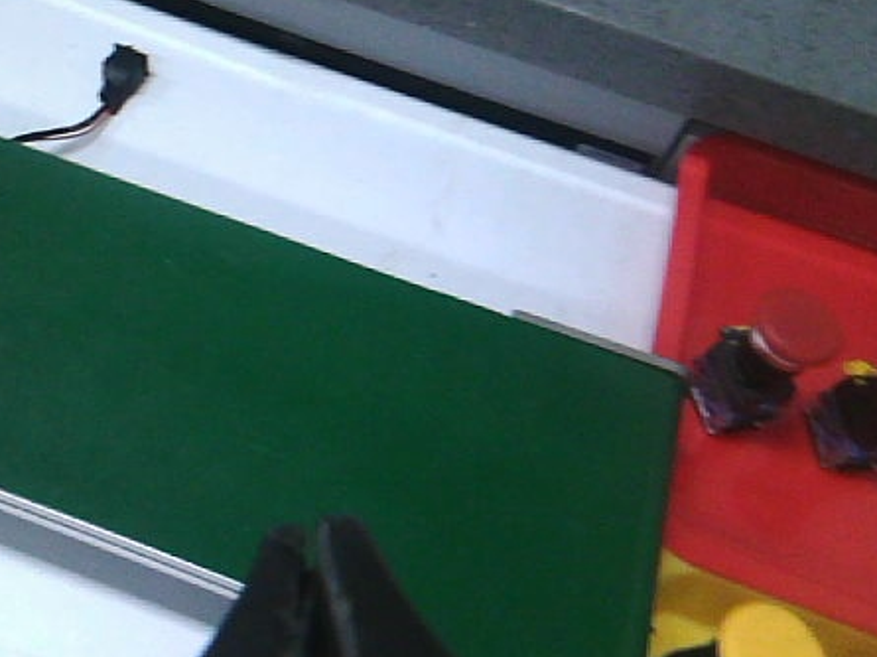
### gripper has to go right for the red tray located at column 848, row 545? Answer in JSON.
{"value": true}

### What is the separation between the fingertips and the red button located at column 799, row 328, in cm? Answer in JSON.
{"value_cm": 36.4}

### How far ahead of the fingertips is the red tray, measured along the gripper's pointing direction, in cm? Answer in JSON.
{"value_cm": 28.7}

